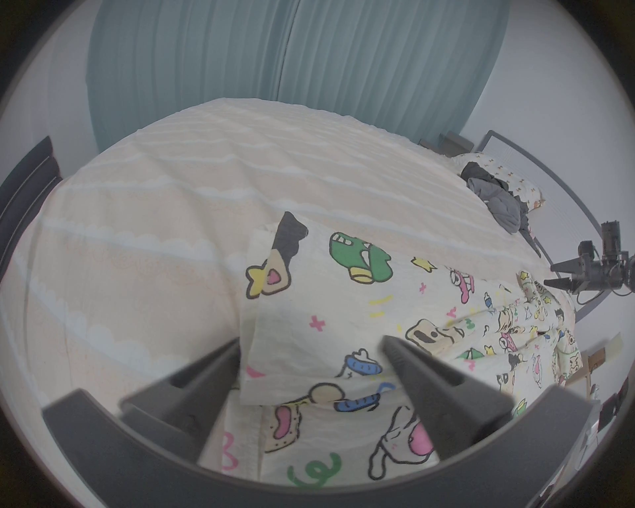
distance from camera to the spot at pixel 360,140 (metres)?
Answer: Approx. 0.446 metres
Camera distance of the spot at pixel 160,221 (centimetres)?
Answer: Approx. 11.2 centimetres
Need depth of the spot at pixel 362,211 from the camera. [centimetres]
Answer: Approx. 18.5 centimetres
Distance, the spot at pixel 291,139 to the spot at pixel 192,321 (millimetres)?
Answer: Approx. 345 millimetres
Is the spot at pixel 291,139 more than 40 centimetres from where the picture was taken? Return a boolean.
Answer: False
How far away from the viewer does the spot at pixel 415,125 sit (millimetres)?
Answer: Approx. 1119 millimetres
